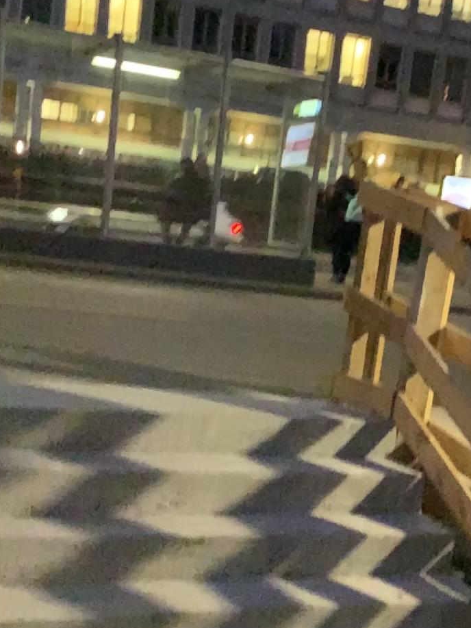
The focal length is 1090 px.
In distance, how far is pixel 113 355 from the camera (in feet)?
16.0

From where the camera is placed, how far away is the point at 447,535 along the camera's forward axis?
4386mm

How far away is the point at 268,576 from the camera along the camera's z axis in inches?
155

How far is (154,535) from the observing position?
3.97 meters

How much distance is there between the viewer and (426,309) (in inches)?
184

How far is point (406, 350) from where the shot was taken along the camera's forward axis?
4712mm
